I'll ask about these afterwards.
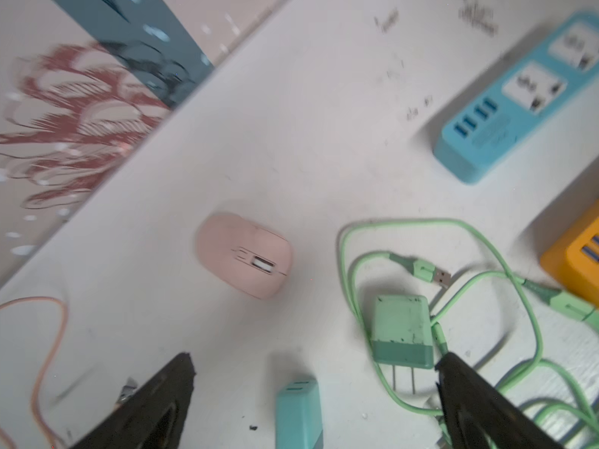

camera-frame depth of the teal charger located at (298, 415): 18.0 cm
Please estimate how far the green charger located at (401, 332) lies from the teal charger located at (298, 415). 9.1 cm
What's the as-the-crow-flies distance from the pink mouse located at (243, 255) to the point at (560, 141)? 29.1 cm
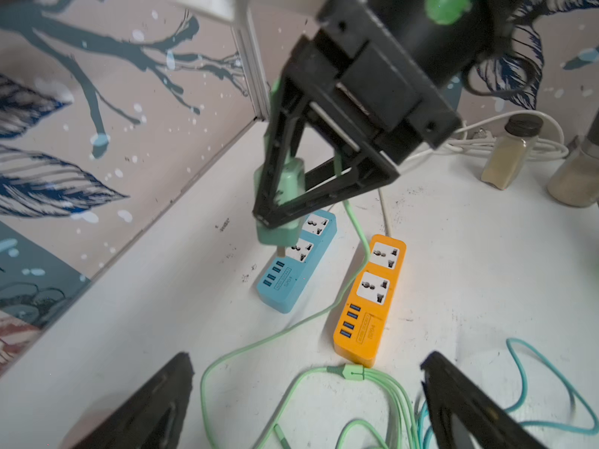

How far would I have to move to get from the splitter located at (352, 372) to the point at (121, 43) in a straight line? 59.0 cm
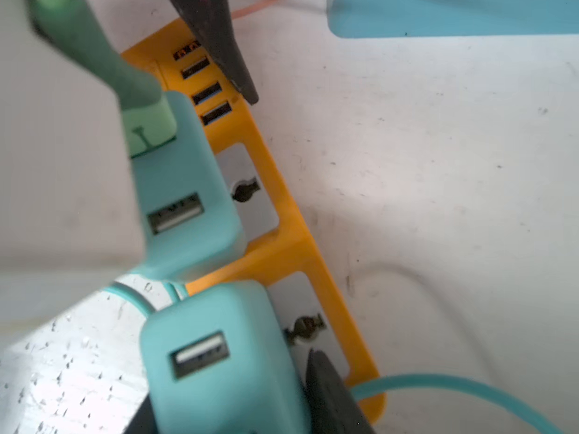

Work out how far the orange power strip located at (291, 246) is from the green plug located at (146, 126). 5.8 cm
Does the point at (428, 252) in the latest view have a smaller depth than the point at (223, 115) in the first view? yes
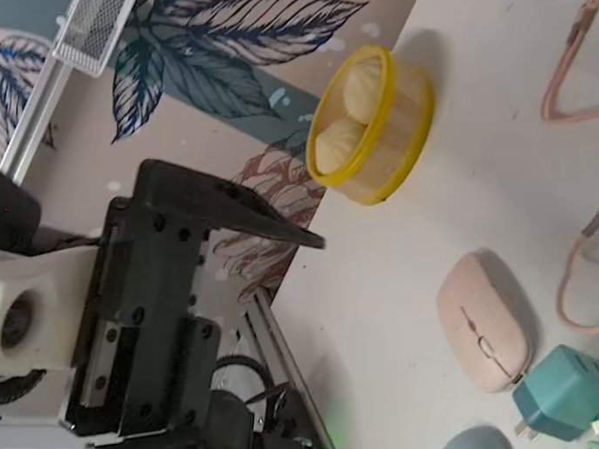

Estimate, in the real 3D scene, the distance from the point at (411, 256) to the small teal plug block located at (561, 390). 24.4 cm
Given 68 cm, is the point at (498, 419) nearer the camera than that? yes
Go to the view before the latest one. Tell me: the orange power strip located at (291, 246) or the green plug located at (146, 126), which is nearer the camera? the green plug
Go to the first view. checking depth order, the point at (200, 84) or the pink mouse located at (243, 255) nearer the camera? the pink mouse located at (243, 255)
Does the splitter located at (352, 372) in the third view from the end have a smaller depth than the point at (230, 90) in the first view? yes
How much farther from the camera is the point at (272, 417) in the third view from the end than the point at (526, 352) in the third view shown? 12.8 cm
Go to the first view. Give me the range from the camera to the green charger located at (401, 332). 18.1 cm
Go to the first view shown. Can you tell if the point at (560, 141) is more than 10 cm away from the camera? yes
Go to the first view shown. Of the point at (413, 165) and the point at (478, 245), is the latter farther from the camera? no
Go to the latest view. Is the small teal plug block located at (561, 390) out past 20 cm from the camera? yes
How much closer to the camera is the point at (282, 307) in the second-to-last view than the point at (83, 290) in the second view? 35.1 cm
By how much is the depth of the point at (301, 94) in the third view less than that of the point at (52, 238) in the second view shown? 25.2 cm
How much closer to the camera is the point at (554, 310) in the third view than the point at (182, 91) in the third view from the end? 39.8 cm
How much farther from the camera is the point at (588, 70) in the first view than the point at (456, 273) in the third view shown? 3.5 cm
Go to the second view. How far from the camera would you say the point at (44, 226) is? 39.8 cm
